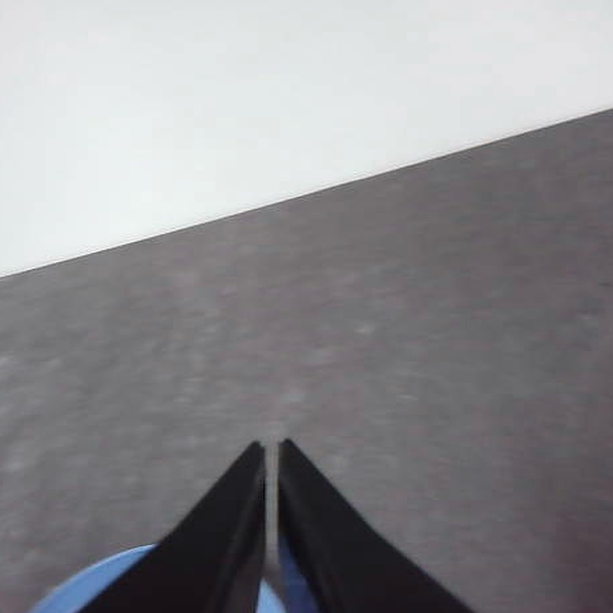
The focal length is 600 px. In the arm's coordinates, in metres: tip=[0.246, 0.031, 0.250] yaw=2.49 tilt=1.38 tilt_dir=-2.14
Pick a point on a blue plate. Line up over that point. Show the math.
Blue plate: pixel (93, 608)
Where the gripper would land: below the picture
Offset right in the picture ≈ -0.011 m
Offset up in the picture ≈ -0.047 m, ignoring height (the point only appears above the landing spot because of the viewpoint)
Picture right, in the arm's axes = (cos(yaw), sin(yaw)) = (cos(2.49), sin(2.49)) = (-0.795, 0.606)
Picture up, in the arm's axes = (-sin(yaw), cos(yaw)) = (-0.606, -0.795)
Move = offset right × picture right + offset up × picture up = -0.011 × (-0.795, 0.606) + (-0.047) × (-0.606, -0.795) = (0.037, 0.031) m
Goal = tip + move = (0.246, 0.031) + (0.037, 0.031) = (0.283, 0.062) m
Distance to move = √(0.037² + 0.031²) = 0.048 m
Already lined up (within 0.02 m)? 0.048 ≥ 0.02, so no
